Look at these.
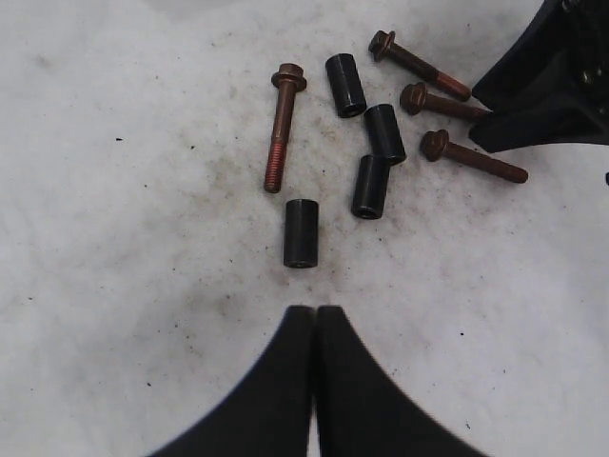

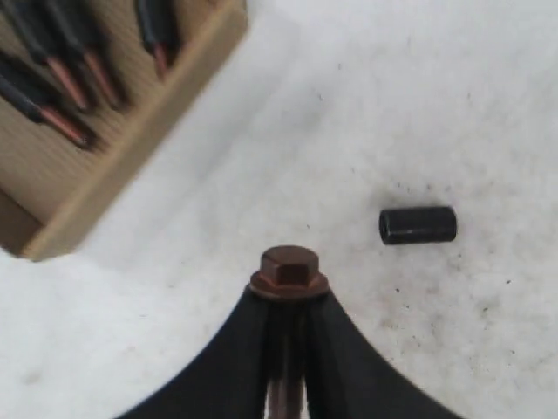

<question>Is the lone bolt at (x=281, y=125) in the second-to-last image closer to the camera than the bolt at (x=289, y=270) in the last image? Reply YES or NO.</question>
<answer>NO.</answer>
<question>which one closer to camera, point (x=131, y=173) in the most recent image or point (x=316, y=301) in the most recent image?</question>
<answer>point (x=316, y=301) in the most recent image</answer>
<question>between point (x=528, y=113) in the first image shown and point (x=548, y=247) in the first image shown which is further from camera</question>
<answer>point (x=548, y=247) in the first image shown</answer>
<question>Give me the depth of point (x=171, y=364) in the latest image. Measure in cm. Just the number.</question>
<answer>24</answer>
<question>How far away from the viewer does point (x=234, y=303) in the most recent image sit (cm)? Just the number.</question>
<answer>24</answer>
